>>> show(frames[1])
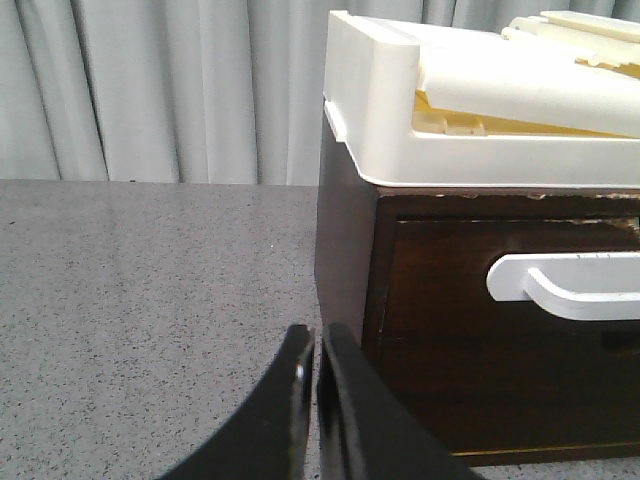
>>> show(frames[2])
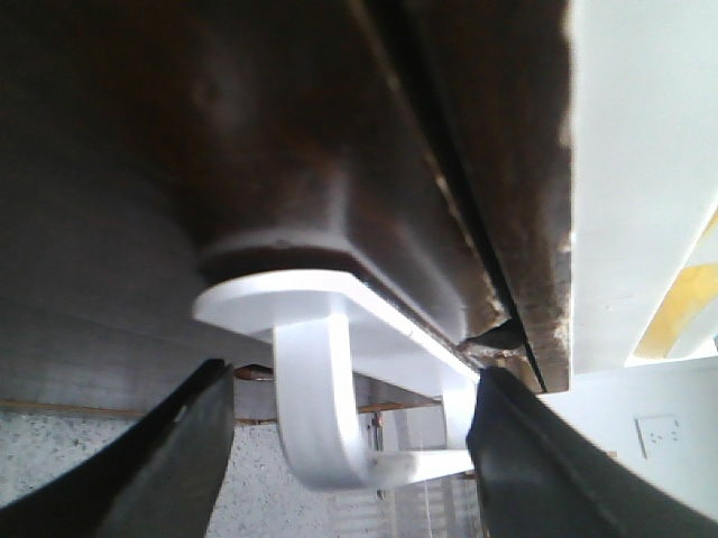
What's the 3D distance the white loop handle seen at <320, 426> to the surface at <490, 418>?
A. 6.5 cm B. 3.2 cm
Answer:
B.
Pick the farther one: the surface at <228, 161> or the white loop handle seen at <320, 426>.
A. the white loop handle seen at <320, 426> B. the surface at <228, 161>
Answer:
A.
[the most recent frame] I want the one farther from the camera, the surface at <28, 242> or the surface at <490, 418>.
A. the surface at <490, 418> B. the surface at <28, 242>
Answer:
A.
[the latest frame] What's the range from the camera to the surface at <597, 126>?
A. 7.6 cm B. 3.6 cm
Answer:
A.
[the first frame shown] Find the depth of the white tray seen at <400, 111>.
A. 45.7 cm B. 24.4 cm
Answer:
B.
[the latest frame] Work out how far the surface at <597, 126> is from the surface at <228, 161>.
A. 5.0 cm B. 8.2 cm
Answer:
A.
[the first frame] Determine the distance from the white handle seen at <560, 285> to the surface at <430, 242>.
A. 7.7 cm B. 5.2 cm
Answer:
A.
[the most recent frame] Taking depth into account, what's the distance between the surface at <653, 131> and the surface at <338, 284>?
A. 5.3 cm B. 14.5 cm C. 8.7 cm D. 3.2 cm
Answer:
A.
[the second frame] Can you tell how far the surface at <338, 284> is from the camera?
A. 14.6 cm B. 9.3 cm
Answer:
B.
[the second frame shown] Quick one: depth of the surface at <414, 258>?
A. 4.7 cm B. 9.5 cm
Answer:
B.
